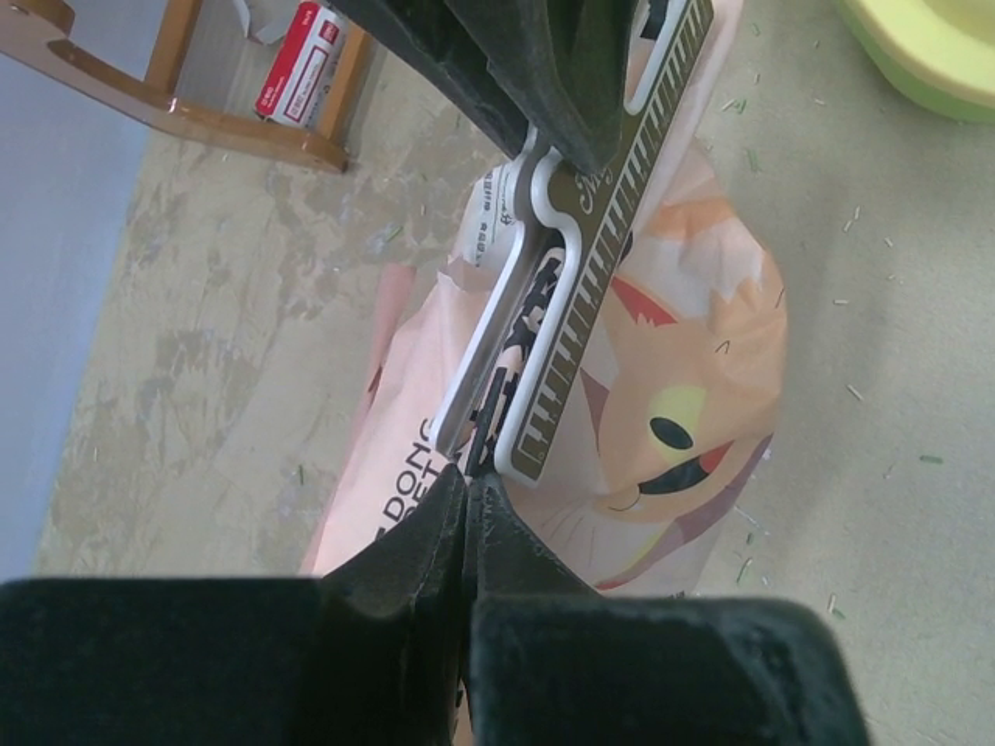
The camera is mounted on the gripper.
What is the depth gap between the gripper fingertips and the litter box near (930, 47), along the approach direction only?

108mm

Which way, and how far, should the hand shift sideways to be centered on the litter box?

134mm right

